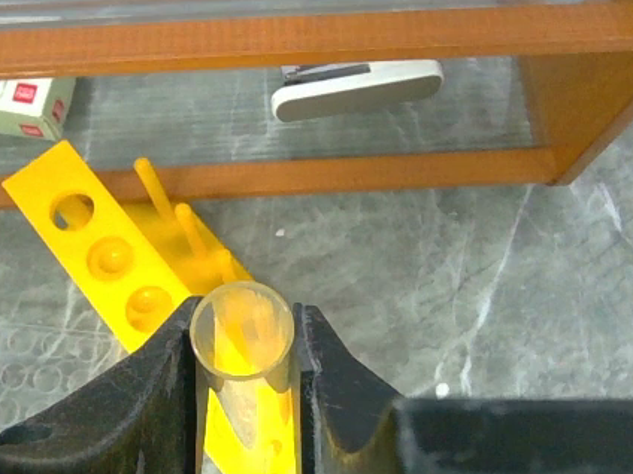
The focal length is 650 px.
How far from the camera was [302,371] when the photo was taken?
0.342 feet

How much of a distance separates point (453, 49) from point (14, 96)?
0.834 feet

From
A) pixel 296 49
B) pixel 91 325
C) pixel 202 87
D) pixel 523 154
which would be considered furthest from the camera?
pixel 202 87

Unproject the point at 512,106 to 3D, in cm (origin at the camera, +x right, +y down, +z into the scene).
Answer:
(12.9, -8.6, 43.5)

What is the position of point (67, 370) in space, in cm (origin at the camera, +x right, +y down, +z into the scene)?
(-14.5, 7.8, 36.8)

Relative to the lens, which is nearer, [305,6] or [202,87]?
[305,6]

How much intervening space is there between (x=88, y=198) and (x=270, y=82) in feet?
0.550

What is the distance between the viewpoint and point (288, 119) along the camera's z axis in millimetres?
407

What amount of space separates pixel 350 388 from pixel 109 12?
0.760 feet

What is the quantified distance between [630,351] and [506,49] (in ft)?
0.696

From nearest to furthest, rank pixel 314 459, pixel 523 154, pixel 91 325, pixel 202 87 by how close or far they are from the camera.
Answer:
pixel 314 459, pixel 91 325, pixel 523 154, pixel 202 87

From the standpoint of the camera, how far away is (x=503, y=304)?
392 mm

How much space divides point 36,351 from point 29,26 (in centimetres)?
19.4

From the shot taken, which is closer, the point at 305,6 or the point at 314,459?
the point at 314,459

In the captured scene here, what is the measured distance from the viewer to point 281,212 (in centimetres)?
40.7

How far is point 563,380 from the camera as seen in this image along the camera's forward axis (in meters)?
0.379

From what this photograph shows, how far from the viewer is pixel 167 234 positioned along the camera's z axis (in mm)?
365

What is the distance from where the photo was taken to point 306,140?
16.59 inches

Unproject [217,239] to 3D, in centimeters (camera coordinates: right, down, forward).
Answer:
(-5.8, 0.1, 37.5)

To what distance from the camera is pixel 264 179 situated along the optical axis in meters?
0.392

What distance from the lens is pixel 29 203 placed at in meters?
0.306

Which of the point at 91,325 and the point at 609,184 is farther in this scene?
the point at 609,184

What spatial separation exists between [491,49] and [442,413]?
25.3 cm
